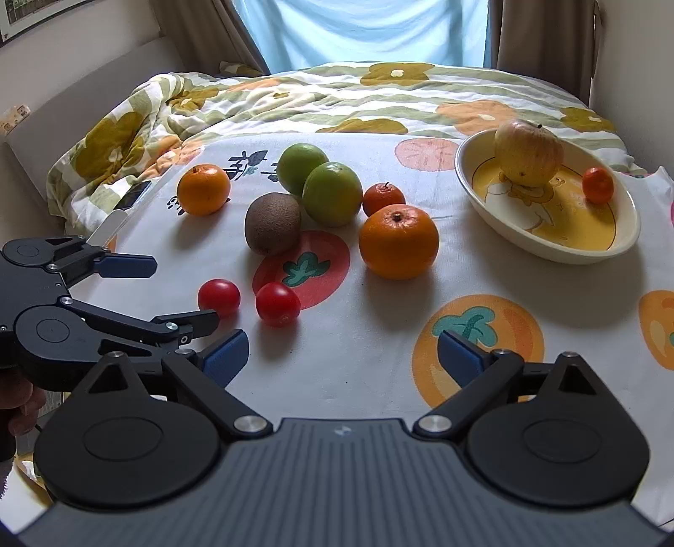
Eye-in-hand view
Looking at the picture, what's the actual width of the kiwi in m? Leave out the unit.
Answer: 0.049
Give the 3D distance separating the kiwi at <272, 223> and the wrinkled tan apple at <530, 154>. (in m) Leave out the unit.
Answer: 0.235
